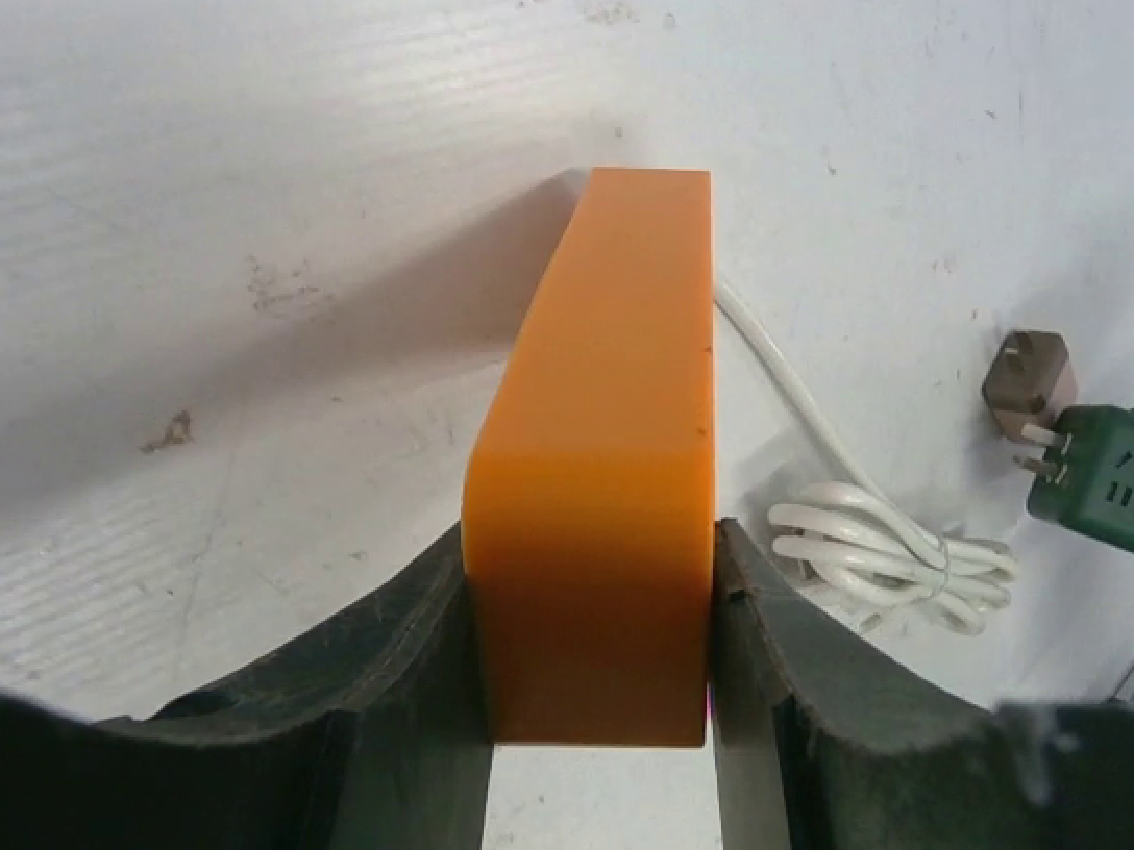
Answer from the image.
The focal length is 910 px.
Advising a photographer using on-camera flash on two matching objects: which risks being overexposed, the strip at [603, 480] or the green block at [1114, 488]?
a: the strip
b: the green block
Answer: a
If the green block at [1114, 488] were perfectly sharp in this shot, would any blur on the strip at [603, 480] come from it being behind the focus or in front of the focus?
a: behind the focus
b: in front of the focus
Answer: b
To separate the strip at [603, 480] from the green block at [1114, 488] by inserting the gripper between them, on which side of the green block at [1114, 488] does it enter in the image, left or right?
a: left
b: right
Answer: a
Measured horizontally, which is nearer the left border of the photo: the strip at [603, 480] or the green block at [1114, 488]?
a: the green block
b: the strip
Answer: b
